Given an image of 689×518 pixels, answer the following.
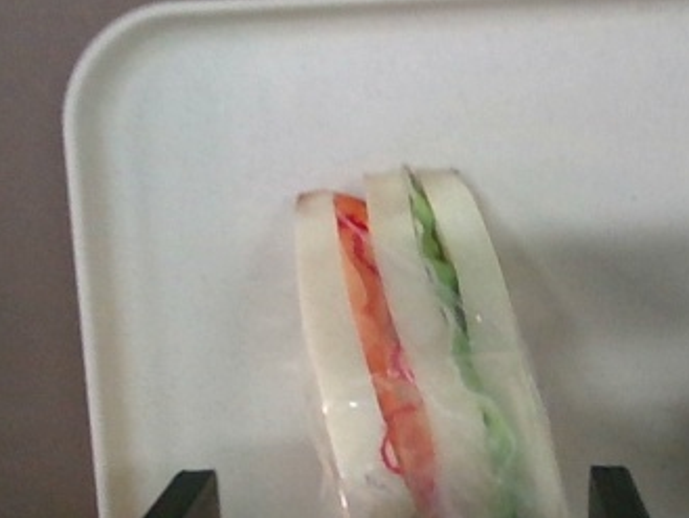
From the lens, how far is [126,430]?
0.255 m

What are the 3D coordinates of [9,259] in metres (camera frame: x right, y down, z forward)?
(-0.099, -0.001, 0.258)

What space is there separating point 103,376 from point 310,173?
84 millimetres

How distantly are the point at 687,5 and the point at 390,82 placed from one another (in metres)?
0.086

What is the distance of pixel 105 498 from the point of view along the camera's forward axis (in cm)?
25.3

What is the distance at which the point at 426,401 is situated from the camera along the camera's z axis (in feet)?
0.590

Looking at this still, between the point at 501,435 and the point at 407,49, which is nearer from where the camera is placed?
the point at 501,435

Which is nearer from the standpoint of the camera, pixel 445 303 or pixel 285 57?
pixel 445 303

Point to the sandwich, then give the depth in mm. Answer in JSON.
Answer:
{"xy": [434, 416], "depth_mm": 177}

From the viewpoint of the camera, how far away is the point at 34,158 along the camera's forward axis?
9.91 inches

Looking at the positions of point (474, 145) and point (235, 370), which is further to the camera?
point (235, 370)

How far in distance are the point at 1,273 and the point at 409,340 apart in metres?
0.136

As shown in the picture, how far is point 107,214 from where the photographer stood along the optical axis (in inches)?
9.67

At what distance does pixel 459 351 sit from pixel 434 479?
31 millimetres

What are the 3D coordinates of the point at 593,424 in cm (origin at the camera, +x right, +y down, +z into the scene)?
(7.2, 4.8, 23.2)

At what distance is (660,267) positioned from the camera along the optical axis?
221 millimetres

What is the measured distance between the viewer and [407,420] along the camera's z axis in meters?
0.178

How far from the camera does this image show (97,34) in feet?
0.796
